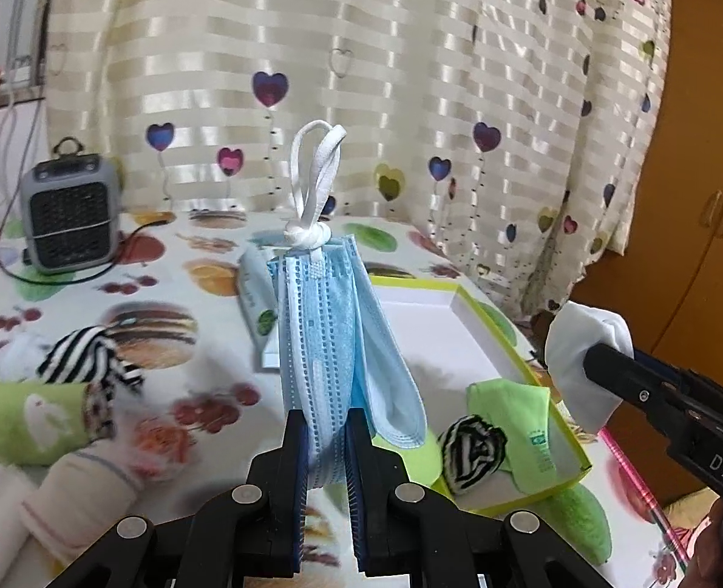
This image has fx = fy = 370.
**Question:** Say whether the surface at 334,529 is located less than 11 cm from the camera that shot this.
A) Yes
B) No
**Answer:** B

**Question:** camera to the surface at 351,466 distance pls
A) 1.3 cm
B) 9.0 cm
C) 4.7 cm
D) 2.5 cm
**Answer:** B

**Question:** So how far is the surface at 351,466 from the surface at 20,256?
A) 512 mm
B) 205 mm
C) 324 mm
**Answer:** A

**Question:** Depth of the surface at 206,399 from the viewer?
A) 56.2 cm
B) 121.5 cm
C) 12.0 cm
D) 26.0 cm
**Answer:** D

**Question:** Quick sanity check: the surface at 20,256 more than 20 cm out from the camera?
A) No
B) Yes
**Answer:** B

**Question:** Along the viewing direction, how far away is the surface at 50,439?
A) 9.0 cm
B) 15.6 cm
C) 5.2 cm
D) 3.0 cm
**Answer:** B

